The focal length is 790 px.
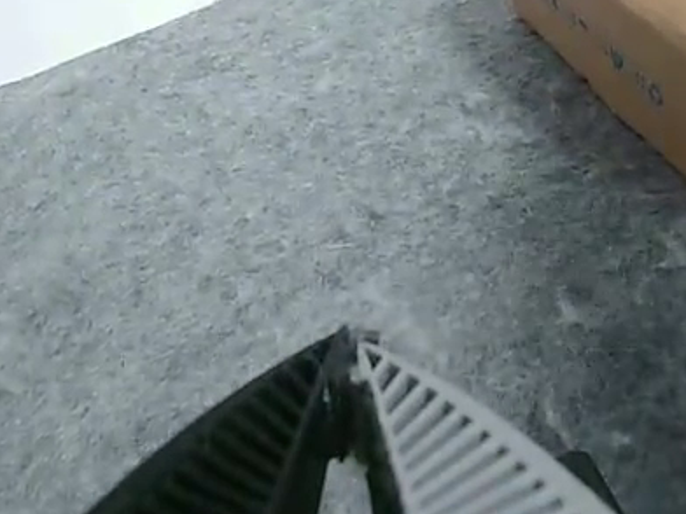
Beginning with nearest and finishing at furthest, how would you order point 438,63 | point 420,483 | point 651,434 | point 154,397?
point 420,483, point 651,434, point 154,397, point 438,63

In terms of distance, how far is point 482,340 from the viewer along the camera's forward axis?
9.83 inches

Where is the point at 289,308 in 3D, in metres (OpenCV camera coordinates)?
(-0.019, 0.018, 0.283)

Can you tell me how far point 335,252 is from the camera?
0.969ft

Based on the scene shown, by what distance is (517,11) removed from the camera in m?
0.374

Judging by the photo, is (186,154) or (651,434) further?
(186,154)

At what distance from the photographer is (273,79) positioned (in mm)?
394

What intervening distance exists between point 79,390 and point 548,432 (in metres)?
0.162

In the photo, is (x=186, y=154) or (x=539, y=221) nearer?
(x=539, y=221)

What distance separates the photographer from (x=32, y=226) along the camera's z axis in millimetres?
363

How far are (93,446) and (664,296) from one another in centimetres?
18.9

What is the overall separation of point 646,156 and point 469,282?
84mm

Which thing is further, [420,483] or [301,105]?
[301,105]

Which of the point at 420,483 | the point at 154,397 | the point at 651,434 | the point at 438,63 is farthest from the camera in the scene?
the point at 438,63

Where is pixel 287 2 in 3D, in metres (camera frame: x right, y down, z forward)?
(-0.031, -0.145, 0.447)

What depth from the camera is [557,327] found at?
0.245 metres

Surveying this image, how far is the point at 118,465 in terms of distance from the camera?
255 mm

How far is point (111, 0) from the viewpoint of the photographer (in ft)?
1.495

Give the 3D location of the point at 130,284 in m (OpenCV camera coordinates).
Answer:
(-0.083, 0.011, 0.316)

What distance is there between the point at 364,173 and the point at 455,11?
122 millimetres

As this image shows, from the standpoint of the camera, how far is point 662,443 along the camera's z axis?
0.211 metres

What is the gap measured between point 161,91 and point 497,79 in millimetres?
180

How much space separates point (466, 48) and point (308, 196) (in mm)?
112
